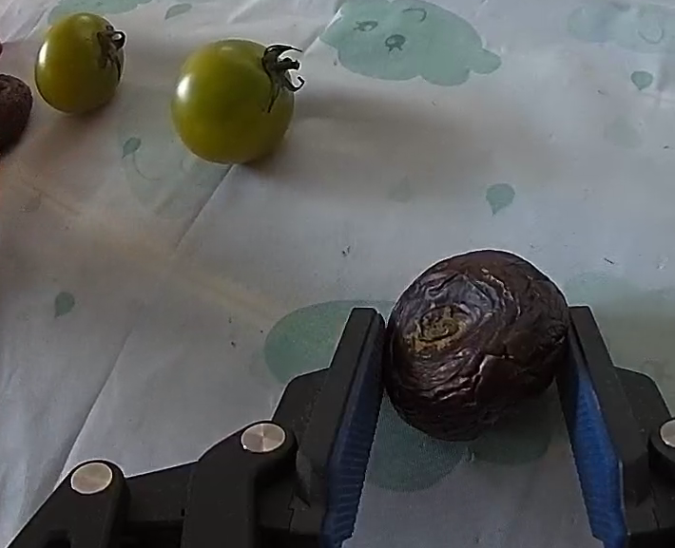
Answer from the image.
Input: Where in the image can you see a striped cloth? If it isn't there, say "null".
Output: null
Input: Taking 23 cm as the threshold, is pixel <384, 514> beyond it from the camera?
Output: no
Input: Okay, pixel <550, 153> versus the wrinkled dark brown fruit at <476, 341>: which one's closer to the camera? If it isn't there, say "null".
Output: the wrinkled dark brown fruit at <476, 341>
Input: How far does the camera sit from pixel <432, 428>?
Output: 10.9 cm
